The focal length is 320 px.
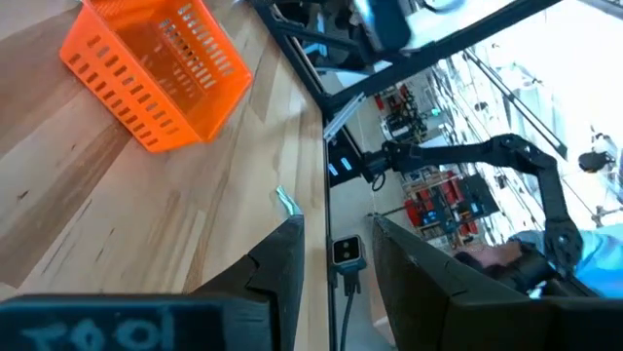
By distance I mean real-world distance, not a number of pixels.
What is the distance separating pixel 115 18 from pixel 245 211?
20.2cm

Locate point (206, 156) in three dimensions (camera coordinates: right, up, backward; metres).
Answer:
(-0.107, 0.021, -0.314)

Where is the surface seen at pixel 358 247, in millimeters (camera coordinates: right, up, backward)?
(68, -105, -479)

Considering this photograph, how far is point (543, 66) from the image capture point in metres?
3.491

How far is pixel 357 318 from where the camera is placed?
17.08 inches

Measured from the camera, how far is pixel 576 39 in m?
3.131

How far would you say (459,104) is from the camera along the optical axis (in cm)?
384.4

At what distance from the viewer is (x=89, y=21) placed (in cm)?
18.5

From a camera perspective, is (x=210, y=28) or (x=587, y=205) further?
(x=587, y=205)

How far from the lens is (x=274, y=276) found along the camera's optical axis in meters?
0.066

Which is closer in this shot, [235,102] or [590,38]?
[235,102]

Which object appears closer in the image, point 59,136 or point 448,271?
point 448,271

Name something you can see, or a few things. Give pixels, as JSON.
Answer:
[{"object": "bin", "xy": [157, 72]}, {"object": "person", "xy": [596, 259]}]

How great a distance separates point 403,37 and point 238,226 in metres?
0.224

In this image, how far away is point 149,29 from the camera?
30.6cm

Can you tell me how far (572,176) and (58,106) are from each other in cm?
442.1

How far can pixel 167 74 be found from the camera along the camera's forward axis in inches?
12.09

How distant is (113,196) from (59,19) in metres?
0.136
